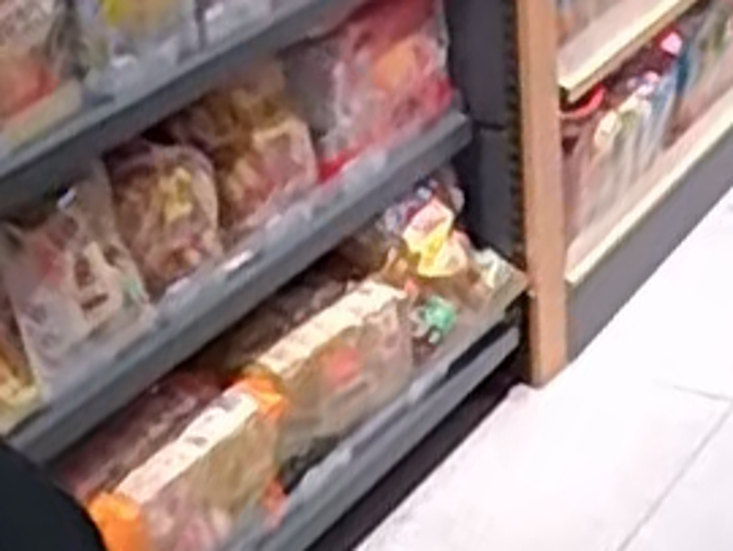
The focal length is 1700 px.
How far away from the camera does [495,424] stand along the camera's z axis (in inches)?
91.30

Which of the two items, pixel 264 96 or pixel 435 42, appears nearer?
pixel 264 96

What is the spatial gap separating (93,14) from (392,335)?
627 mm

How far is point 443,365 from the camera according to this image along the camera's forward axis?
2116mm

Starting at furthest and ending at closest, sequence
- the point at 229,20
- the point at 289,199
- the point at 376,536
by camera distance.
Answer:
1. the point at 376,536
2. the point at 289,199
3. the point at 229,20

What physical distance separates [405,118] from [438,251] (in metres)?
0.170

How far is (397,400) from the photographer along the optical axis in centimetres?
207.1

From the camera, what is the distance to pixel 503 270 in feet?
7.253

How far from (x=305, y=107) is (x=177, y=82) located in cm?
29.2

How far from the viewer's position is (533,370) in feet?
7.617

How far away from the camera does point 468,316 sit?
2.119 m

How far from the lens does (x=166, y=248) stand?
5.780ft

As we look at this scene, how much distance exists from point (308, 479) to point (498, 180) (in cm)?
51.6

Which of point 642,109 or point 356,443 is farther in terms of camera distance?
point 642,109

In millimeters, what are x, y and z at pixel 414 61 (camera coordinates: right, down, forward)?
(56, -257, 2053)

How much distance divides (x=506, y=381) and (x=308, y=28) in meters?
0.656

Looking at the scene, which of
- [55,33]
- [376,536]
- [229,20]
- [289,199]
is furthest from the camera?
[376,536]

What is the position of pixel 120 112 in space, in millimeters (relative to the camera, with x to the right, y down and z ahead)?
(-240, -159, 1654)

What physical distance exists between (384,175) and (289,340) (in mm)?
267

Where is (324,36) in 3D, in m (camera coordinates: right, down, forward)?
(-0.049, -0.274, 1.954)

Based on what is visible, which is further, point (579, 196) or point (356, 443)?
point (579, 196)

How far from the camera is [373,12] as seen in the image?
1954 millimetres

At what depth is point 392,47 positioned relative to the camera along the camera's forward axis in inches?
79.26
